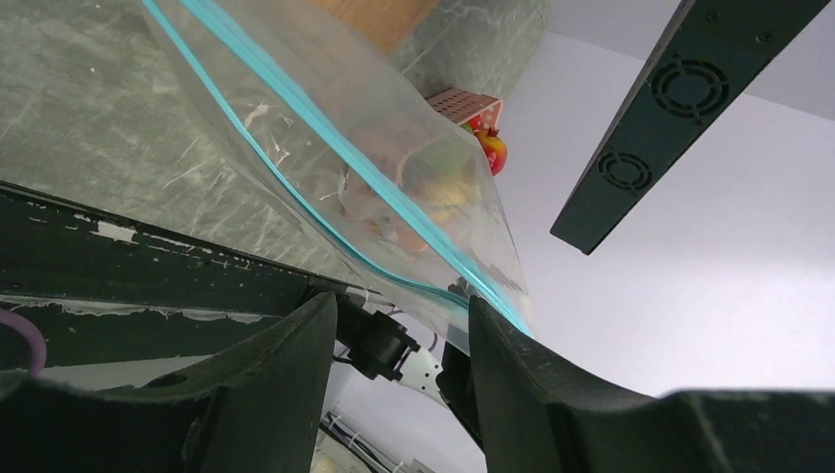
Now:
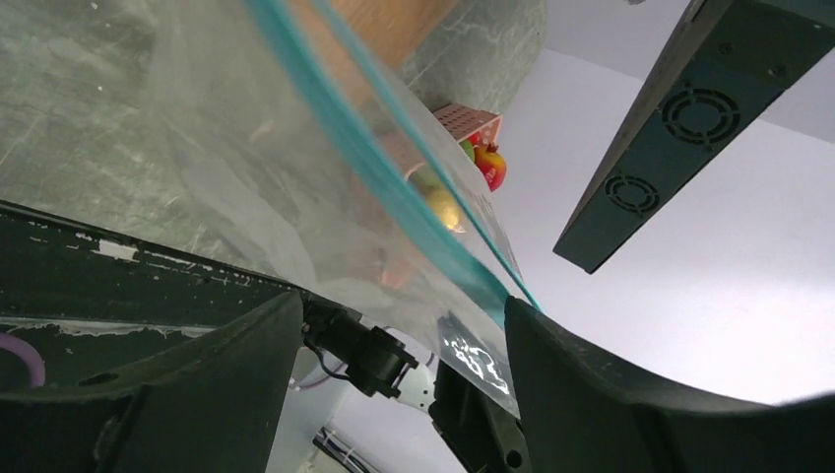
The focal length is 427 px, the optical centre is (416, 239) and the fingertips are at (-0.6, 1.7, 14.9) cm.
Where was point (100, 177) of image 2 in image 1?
[97, 159]
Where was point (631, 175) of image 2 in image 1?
[623, 152]
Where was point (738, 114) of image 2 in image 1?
[726, 85]
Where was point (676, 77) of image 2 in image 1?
[665, 48]
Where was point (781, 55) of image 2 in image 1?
[767, 21]
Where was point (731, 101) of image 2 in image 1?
[719, 71]
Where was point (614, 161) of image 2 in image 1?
[607, 138]
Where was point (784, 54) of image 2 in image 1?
[770, 19]
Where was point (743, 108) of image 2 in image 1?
[732, 79]
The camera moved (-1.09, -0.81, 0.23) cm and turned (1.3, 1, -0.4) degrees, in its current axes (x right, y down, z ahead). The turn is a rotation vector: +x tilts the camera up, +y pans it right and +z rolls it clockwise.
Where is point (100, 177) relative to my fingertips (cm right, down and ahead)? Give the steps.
Same point in image 1: (97, 159)
Lens distortion: small, but the parallax is too slight for a reliable depth
Depth ~ 27.3 cm
Right of the camera ~ -20.5 cm
Down from the camera ~ -4.0 cm
Offset = (right, down, depth) - fingertips = (-20.5, -4.0, 27.3) - (-0.6, 1.7, 14.9) = (-19.9, -5.7, 12.4) cm
Is that point where the fingertips would close? no
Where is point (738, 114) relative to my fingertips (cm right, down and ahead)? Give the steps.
Same point in image 1: (726, 85)
Lens distortion: small
Corrected for the turn = (726, 85) rotated by (-1.3, -1, 0.4) degrees = (713, 100)
Parallax in x = 713 - 738 = -25 px
Pixels from centre = 713 - 416 = 297 px
Depth = (focal length * move right - pixels from centre * move ahead) / parallax = (427 * (-1.09) - 297 * 0.23) / (-25) = (-465.43 - 68.31) / (-25) = -533.74 / (-25) = 21.3 cm
Right of the camera ~ 16.3 cm
Down from the camera ~ -6.3 cm
Offset = (right, down, depth) - fingertips = (16.3, -6.3, 21.3) - (-0.6, 1.7, 14.9) = (16.9, -8.0, 6.4) cm
Is that point where the fingertips would close? no
